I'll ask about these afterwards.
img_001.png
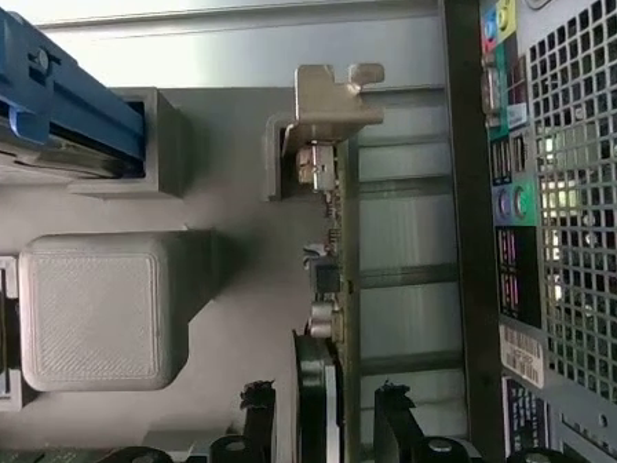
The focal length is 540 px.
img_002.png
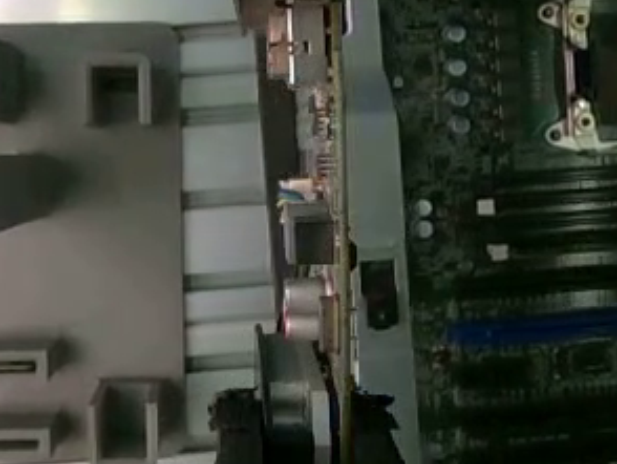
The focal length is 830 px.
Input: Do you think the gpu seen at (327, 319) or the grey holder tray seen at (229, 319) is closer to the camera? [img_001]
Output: The gpu
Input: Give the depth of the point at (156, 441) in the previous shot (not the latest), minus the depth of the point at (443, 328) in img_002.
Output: -166 mm
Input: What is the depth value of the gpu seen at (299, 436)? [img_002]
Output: 138 mm
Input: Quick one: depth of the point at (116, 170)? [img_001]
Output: 190 mm
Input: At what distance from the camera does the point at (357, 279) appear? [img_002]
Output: 234 mm
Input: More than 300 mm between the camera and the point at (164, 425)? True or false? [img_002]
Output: True
